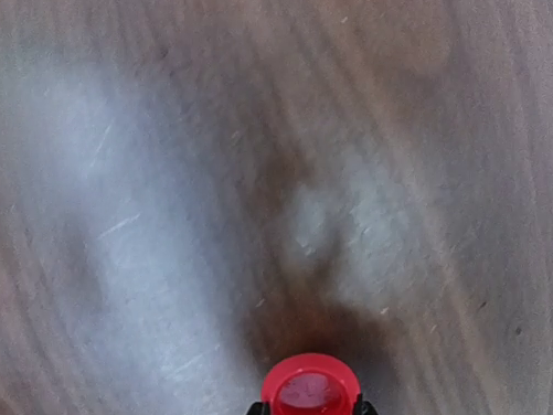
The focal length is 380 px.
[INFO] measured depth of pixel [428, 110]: 0.099 metres
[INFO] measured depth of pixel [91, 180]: 0.103 metres
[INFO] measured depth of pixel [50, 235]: 0.105 metres
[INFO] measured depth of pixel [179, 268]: 0.105 metres
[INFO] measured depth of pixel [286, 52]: 0.099 metres
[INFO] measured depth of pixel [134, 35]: 0.099 metres
